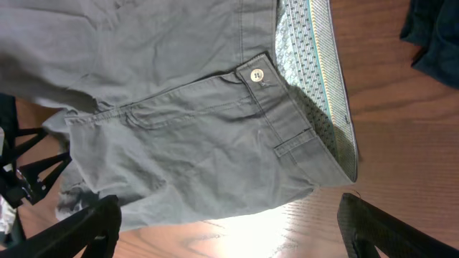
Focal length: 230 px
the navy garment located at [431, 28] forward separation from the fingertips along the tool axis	15.6 cm.
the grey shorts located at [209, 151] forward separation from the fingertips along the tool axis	20.5 cm.
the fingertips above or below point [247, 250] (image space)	Above.
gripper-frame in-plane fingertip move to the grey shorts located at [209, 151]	Left: 2.5 cm and down: 9.1 cm.
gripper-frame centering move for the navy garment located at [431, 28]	Right: 18.3 cm and up: 6.6 cm.
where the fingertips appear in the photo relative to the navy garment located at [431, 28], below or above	Below.
